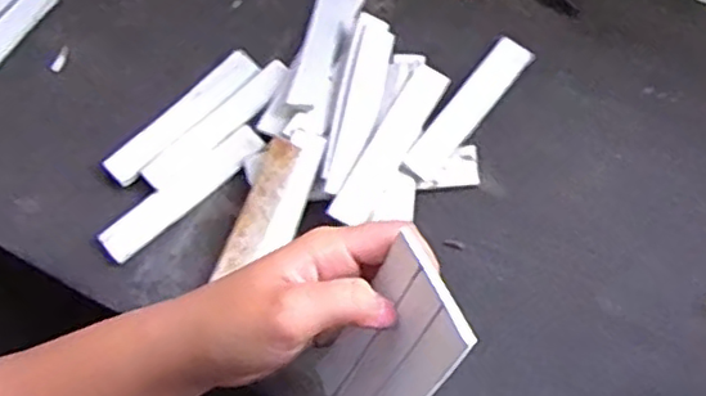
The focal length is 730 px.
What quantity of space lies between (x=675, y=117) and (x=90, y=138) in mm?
358

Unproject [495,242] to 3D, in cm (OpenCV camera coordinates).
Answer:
(8.3, 2.6, 41.6)

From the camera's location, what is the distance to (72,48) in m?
0.479

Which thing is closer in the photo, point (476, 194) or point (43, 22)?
point (476, 194)

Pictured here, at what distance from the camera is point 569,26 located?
44.9 cm

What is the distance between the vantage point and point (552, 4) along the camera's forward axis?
1.492ft

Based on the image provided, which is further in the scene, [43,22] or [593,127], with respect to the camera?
[43,22]

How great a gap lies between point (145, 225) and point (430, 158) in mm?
171

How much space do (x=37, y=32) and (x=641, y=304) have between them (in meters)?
0.411

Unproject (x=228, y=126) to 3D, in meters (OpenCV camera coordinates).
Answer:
(-0.076, -0.044, 0.449)

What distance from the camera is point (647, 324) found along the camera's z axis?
0.396m

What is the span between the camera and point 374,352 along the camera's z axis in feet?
1.117

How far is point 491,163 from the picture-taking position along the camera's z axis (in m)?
0.426

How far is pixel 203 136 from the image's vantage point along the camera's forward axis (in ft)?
1.472

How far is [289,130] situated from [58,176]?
0.147 metres

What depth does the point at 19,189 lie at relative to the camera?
457mm

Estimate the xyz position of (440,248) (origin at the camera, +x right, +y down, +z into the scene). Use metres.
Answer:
(0.051, 0.029, 0.417)

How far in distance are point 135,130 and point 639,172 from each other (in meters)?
0.305

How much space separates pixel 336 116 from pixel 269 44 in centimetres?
7.3

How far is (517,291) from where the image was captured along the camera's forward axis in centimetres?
40.9
